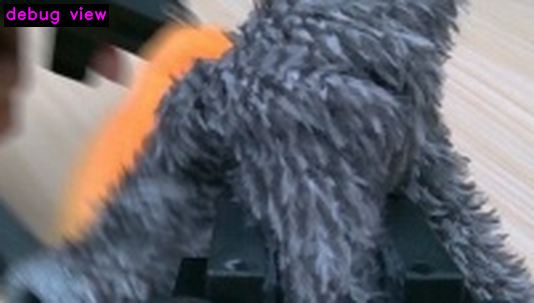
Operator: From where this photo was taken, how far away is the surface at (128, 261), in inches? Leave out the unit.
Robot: 3.6
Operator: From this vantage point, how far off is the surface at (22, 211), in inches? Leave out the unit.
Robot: 10.8
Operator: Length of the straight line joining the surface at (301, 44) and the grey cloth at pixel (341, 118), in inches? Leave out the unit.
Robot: 0.5
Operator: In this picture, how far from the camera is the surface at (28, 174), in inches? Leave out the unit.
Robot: 11.6
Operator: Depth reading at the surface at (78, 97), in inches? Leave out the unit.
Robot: 13.6
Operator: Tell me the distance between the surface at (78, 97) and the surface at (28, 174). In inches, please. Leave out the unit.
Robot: 2.7
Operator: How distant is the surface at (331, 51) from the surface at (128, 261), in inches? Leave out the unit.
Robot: 1.8
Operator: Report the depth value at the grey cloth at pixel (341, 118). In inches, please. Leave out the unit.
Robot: 3.2
